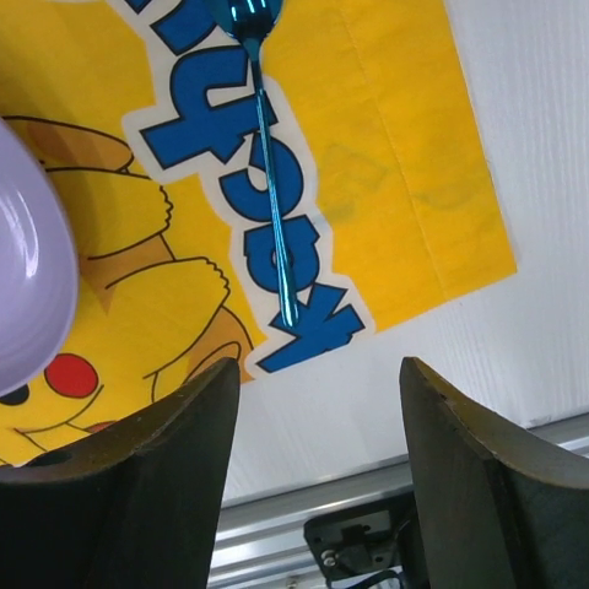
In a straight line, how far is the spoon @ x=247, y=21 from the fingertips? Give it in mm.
Approx. 171 mm

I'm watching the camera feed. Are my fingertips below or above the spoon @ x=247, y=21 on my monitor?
Below

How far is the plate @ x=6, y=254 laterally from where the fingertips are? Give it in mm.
176 mm to the left

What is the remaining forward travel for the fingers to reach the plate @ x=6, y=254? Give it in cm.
Approx. 11.0 cm

